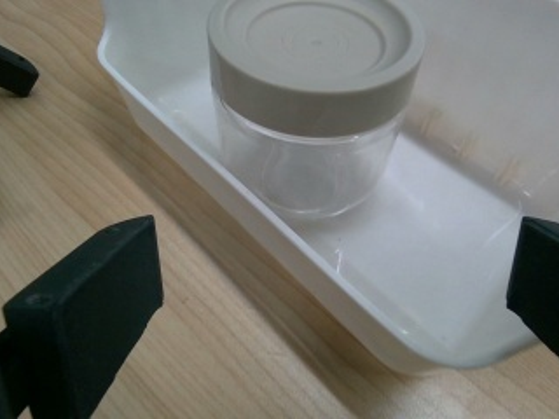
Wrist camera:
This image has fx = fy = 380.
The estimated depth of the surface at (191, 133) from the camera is 9.0 in.
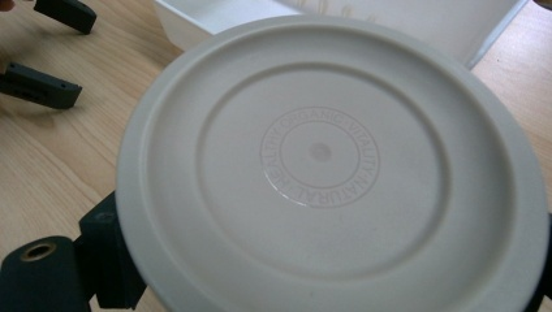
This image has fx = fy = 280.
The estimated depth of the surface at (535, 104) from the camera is 8.4 in.
